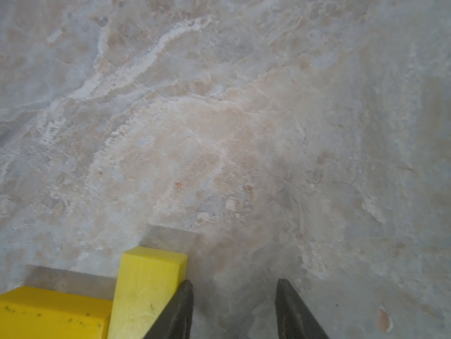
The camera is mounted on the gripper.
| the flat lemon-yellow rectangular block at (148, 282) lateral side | Left. |
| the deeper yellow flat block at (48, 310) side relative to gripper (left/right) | Left. |
